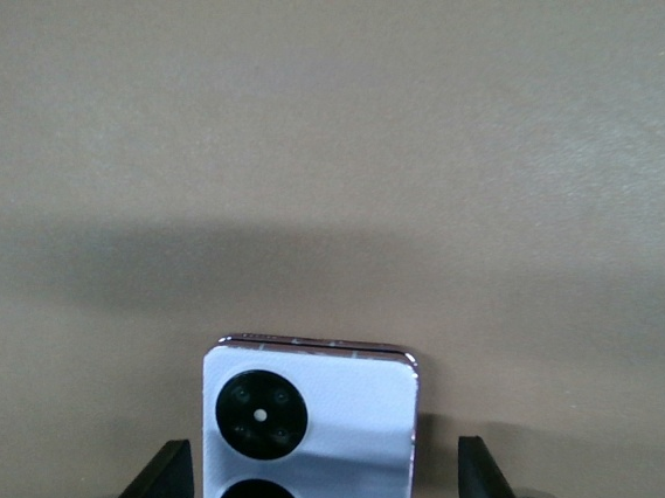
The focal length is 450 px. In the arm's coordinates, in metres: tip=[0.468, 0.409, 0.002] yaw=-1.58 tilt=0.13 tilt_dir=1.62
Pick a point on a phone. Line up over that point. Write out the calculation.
Phone: pixel (312, 462)
Going straight down, the gripper lands at: (326, 447)
Gap right in the image ≈ -0.001 m
Gap up in the image ≈ 0.003 m
Image right, in the arm's axes = (cos(yaw), sin(yaw)) = (cos(-1.58), sin(-1.58)) = (-0.009, -1.000)
Image up, in the arm's axes = (-sin(yaw), cos(yaw)) = (1.000, -0.009)
Move = gap right * image right + gap up * image up = -0.001 * (-0.009, -1.000) + 0.003 * (1.000, -0.009) = (0.003, 0.001) m
Goal = tip + move = (0.468, 0.409) + (0.003, 0.001) = (0.471, 0.410) m
Distance to move = sqrt(0.003^2 + 0.001^2) = 0.003 m
Already lined up (within 0.02 m)? 0.003 < 0.02, so yes
